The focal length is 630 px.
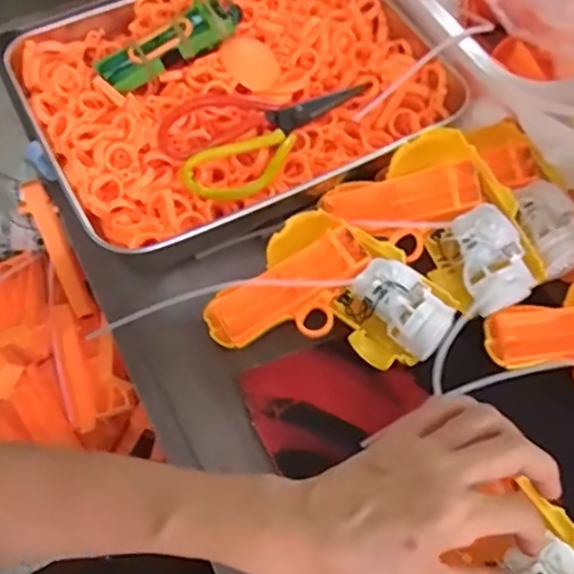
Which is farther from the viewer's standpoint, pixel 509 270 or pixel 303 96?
pixel 303 96

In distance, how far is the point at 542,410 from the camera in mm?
400

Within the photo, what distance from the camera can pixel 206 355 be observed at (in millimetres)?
424

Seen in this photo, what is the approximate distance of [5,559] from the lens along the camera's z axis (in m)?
0.317

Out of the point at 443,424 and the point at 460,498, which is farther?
the point at 443,424

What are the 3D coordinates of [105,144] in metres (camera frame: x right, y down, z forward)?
(-0.134, -0.105, 0.477)

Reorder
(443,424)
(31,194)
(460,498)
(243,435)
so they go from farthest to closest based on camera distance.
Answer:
(31,194), (243,435), (443,424), (460,498)

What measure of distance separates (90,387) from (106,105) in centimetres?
23.1

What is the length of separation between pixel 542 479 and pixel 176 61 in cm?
40.5

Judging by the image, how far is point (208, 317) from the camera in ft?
1.406

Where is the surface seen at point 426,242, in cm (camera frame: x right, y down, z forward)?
(9.8, -3.1, 44.3)

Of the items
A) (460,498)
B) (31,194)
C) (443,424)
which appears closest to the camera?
(460,498)

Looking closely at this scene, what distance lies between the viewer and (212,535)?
302 mm

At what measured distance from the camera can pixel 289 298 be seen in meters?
0.426

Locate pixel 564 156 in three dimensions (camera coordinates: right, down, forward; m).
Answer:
(0.180, -0.085, 0.412)

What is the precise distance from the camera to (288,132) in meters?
0.493

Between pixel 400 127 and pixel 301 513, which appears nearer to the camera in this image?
pixel 301 513

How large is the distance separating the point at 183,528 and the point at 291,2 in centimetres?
45.4

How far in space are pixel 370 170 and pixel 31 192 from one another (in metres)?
0.261

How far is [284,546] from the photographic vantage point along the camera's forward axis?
292 millimetres

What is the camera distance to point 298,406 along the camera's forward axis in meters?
0.410

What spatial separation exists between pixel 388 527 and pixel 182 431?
169 mm

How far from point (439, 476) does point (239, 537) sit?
0.100 metres
